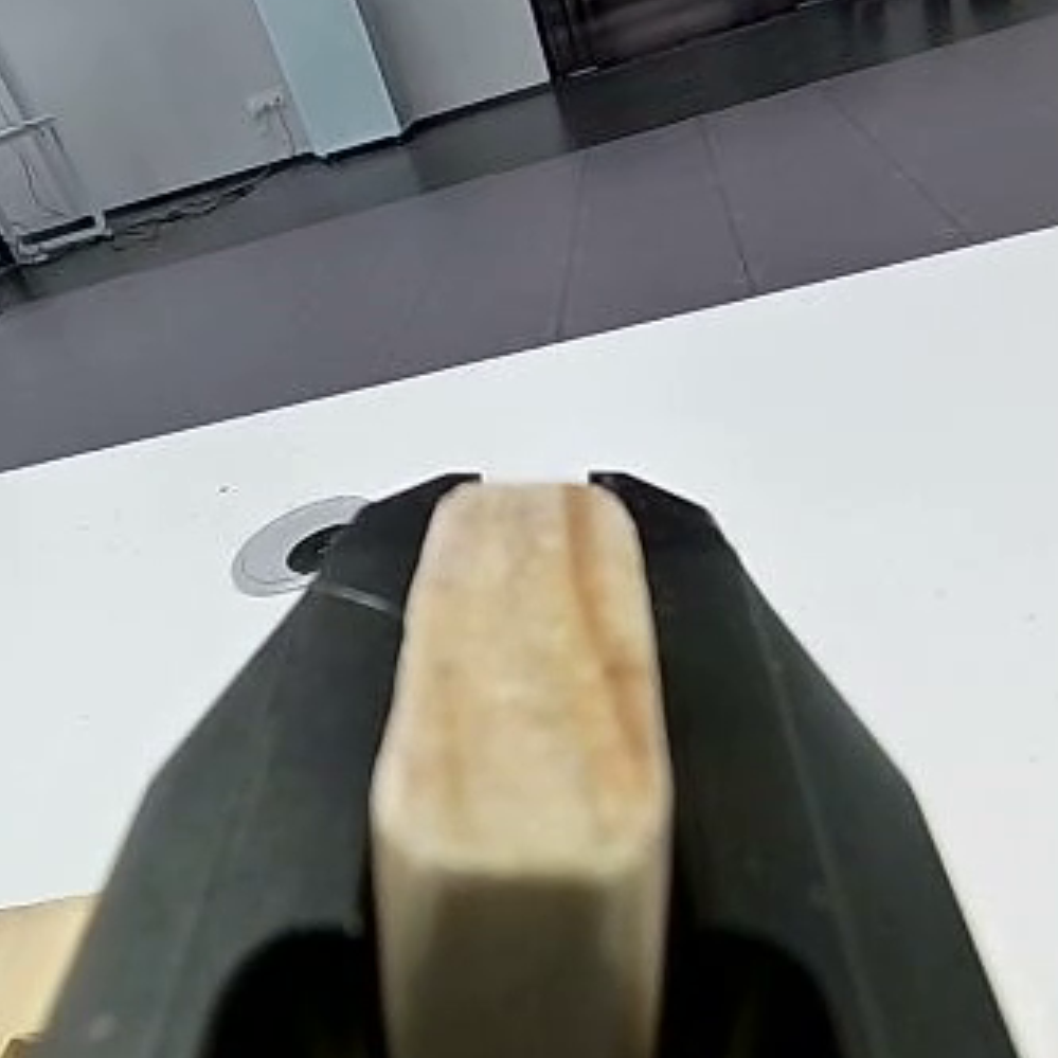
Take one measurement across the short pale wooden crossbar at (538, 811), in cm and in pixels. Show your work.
Actual span ≈ 1.9 cm
Edge pixels: (370, 811), (671, 811)
Span in pixels = 671 - 370 = 301 px
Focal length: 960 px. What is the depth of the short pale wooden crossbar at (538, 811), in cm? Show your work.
Distance from the camera = focal length * actual span / span in pixels = 960 * 1.9 / 301 = 6.1 cm
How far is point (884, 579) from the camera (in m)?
0.25
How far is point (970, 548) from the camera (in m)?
0.25
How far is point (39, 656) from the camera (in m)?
0.33
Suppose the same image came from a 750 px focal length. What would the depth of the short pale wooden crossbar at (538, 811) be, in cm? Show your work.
Distance from the camera = focal length * actual span / span in pixels = 750 * 1.9 / 301 = 4.7 cm
